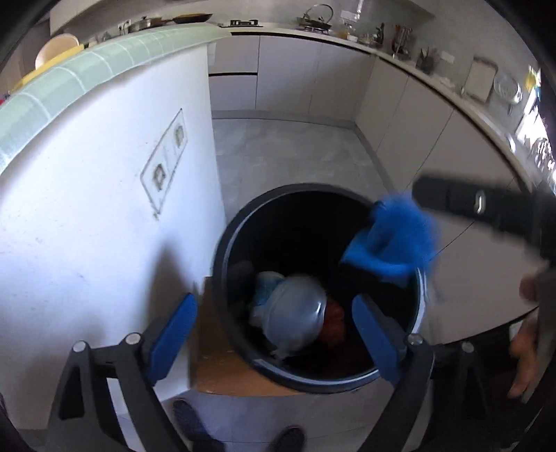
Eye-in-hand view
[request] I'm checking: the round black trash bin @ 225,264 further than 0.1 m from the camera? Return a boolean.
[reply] True
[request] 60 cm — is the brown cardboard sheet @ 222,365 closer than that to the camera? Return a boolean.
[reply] True
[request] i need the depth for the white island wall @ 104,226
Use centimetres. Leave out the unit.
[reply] 14.0
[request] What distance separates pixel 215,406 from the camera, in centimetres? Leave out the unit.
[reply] 59.8
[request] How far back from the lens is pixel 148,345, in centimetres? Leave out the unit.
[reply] 6.3
